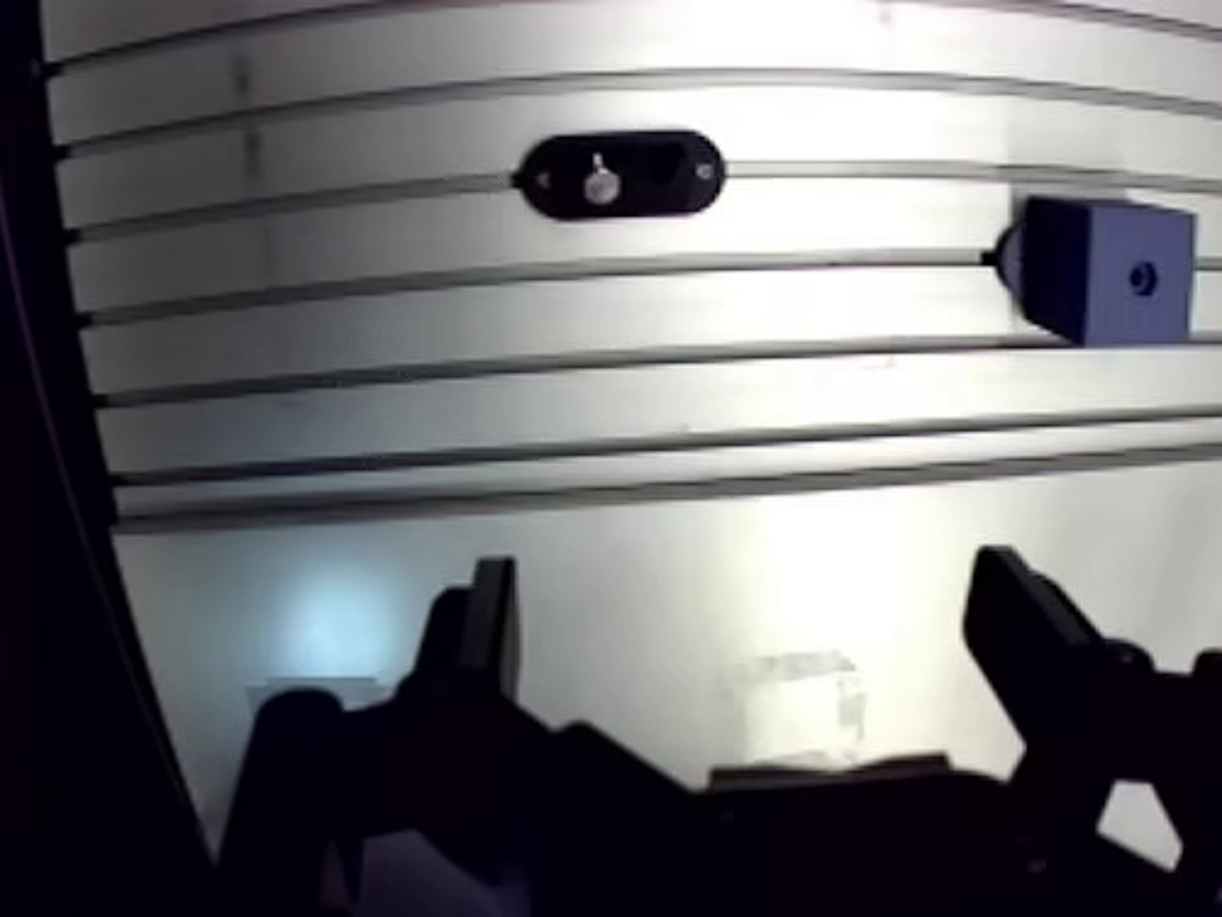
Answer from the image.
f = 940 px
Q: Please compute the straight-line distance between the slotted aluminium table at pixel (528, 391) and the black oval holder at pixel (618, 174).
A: 13 centimetres
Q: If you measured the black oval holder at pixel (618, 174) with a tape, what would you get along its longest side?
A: 11 centimetres
